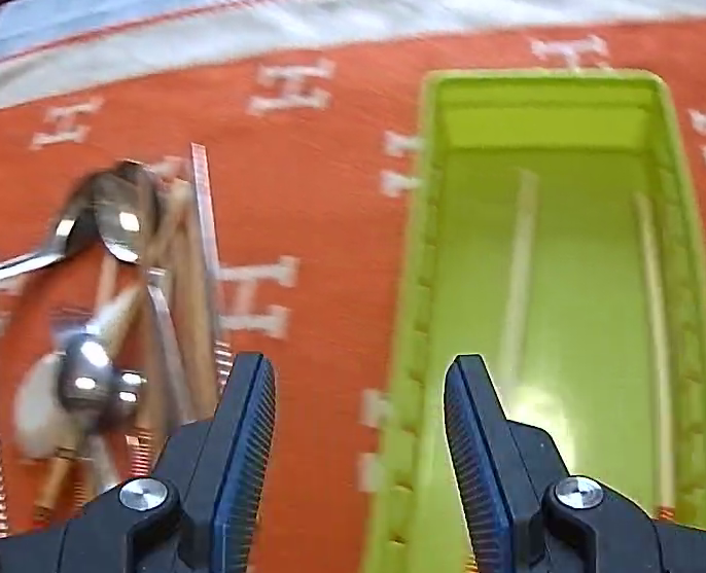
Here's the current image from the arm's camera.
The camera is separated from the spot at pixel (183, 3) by 471 millimeters.
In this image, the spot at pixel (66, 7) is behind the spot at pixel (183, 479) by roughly 438 millimeters.
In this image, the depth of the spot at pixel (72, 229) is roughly 350 millimeters.
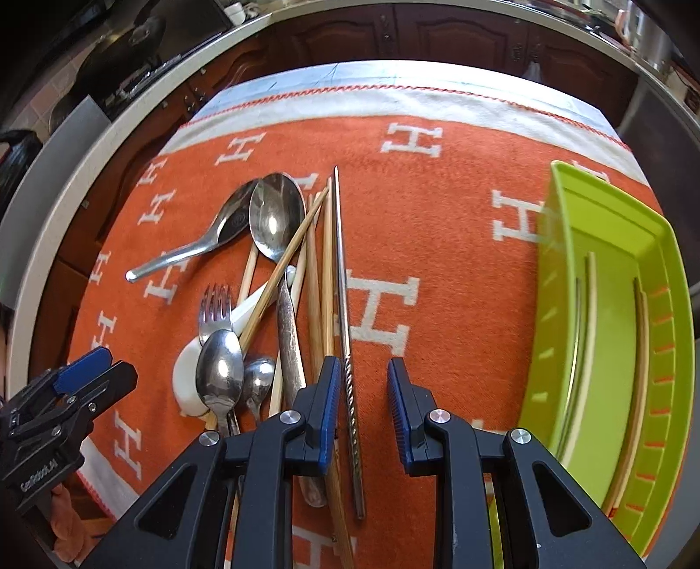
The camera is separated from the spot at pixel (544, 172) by 163 millimeters.
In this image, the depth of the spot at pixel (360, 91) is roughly 234 millimeters.
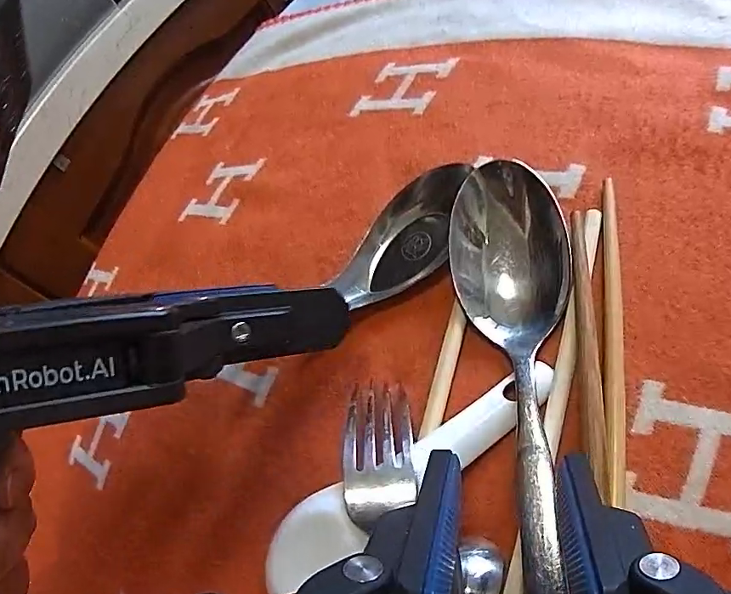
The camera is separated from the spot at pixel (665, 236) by 150 millimeters.
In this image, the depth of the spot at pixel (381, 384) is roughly 175 millimeters.
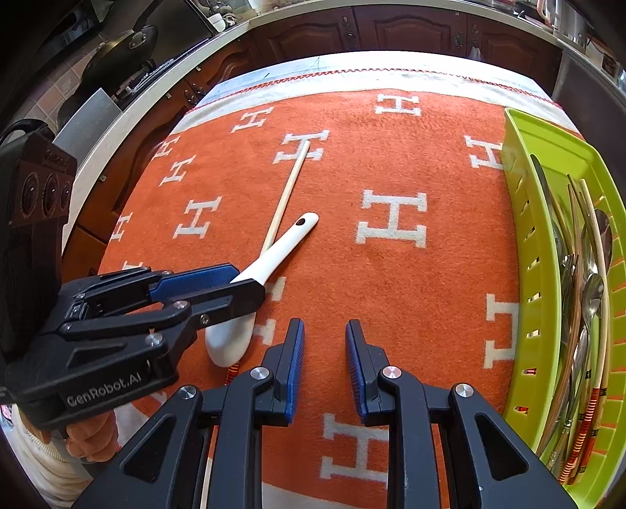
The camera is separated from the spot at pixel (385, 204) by 159 millimeters.
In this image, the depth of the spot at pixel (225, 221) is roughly 189 millimeters.
